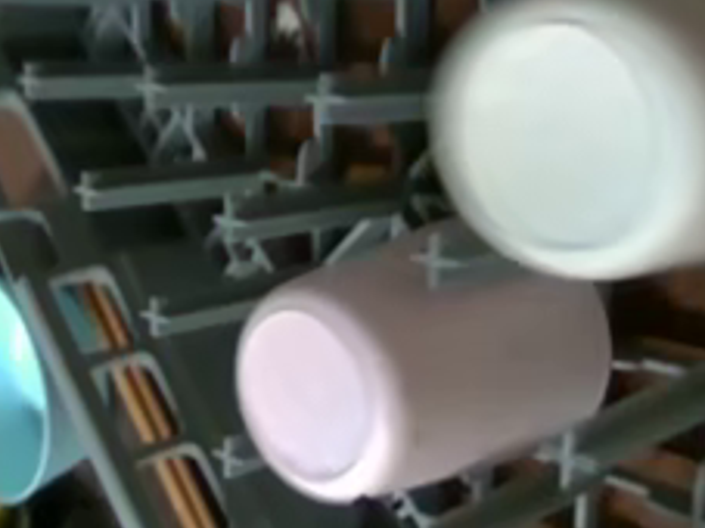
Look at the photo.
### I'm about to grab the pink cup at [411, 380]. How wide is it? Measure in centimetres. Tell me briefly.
Probably around 5.9 cm.

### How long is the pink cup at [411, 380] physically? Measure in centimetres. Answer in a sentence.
It's 10.0 cm long.

